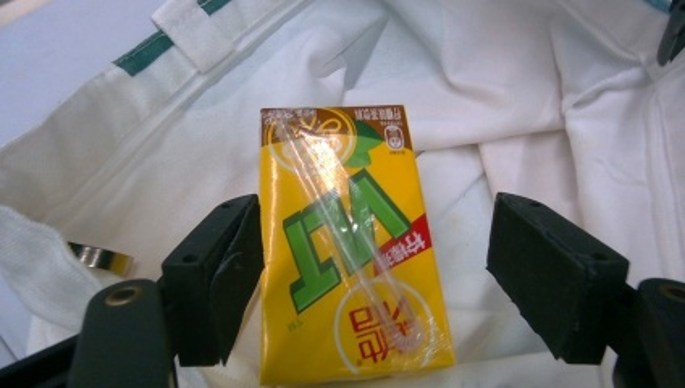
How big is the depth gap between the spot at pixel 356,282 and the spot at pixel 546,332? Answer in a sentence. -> The spot at pixel 356,282 is 4.6 cm farther back.
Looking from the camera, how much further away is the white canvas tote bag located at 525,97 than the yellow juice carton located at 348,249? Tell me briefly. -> Estimated 7.3 cm.
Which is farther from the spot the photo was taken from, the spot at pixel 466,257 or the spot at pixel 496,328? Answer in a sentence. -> The farther one is the spot at pixel 466,257.
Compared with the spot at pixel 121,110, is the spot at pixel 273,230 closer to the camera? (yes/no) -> yes
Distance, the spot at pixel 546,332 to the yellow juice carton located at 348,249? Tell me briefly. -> About 6.7 cm, straight-line.
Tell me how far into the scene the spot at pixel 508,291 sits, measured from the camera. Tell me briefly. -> Estimated at 9.1 cm.
